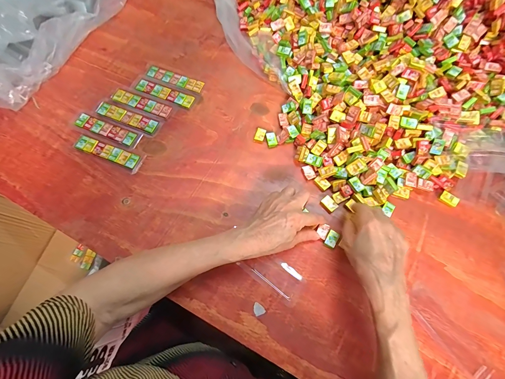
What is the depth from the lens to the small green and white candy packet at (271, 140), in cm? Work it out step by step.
Edge pixels: (269, 132), (273, 147)
Physical span across the line of sight ≈ 2.8 cm
Apparent span = √((273 − 269)² + (147 − 132)²) = 16 px
Focal length ≈ 250 px
Depth = focal length × physical span / apparent span = 250 × 2.8 / 16 = 43.8 cm
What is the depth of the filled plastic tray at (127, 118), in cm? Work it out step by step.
Edge pixels: (98, 106), (156, 128)
Physical span across the line of sight ≈ 11.7 cm
Apparent span = √((156 − 98)² + (128 − 106)²) = 62 px
Depth = focal length × physical span / apparent span = 250 × 11.7 / 62 = 47.2 cm
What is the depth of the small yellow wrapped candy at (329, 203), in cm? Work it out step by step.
Edge pixels: (322, 198), (334, 210)
Physical span across the line of sight ≈ 2.8 cm
Apparent span = √((334 − 322)² + (210 − 198)²) = 17 px
Depth = focal length × physical span / apparent span = 250 × 2.8 / 17 = 41.2 cm
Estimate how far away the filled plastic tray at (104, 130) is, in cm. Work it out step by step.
Edge pixels: (76, 119), (138, 142)
Physical span across the line of sight ≈ 12.1 cm
Apparent span = √((138 − 76)² + (142 − 119)²) = 66 px
Depth = focal length × physical span / apparent span = 250 × 12.1 / 66 = 45.8 cm
